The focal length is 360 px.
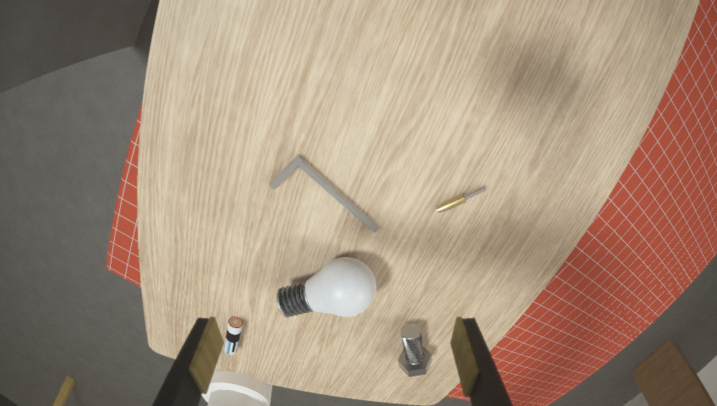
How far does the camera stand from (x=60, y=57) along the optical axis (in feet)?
1.508

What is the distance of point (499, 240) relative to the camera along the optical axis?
0.936 ft

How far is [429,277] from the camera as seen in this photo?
0.303 metres

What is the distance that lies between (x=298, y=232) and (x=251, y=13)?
16.2 centimetres

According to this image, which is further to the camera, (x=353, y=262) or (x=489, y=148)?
(x=353, y=262)

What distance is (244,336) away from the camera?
13.31 inches

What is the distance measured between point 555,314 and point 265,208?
0.329 meters

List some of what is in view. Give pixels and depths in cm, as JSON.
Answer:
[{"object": "hex key", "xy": [325, 185], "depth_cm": 24.6}, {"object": "bolt", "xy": [413, 352], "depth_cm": 32.0}, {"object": "bulb", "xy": [331, 290], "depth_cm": 25.1}, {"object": "plug", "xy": [458, 200], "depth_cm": 25.5}, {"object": "battery", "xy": [232, 335], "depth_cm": 31.6}]

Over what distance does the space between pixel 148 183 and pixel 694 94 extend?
1.598ft

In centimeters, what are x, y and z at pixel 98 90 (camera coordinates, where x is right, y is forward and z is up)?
(-73.0, 77.7, 31.7)

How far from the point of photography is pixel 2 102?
0.740 metres

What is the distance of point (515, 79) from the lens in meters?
0.216

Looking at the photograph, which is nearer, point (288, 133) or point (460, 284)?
point (288, 133)

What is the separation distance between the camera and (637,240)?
11.76 inches

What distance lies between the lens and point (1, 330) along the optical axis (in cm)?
140.0

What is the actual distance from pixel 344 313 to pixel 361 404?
1.649 metres

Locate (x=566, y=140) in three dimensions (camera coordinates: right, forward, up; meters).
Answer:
(0.160, 0.240, 0.048)
